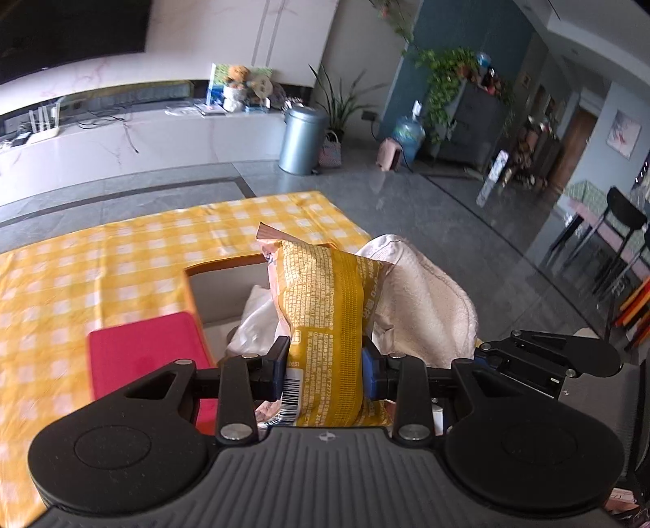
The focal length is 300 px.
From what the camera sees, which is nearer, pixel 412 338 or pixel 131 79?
pixel 412 338

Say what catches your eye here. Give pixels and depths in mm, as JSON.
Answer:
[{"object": "yellow checked tablecloth", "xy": [102, 260], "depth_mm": 417}, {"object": "open orange-rimmed box", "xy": [228, 280], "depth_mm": 356}, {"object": "yellow snack packet", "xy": [325, 321], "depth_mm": 117}]

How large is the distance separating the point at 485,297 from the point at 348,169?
1279mm

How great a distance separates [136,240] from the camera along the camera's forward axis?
0.48 meters

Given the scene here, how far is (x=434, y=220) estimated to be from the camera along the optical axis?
1.82 meters

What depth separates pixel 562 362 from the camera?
0.448ft

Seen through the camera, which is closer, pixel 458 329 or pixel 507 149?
pixel 458 329

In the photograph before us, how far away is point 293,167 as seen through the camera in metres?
1.78

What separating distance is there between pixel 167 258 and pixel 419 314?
435 millimetres

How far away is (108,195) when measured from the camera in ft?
3.96

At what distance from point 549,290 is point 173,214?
2121 mm

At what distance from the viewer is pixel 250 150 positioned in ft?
5.68

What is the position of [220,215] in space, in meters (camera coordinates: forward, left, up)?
(0.595, 0.220, 0.117)

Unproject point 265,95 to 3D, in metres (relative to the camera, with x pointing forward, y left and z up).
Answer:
(1.665, 0.388, 1.117)

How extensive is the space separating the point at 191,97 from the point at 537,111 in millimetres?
4956

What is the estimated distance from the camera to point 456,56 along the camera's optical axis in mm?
2027

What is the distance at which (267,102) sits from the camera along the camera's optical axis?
1.69m

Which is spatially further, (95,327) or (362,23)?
(362,23)
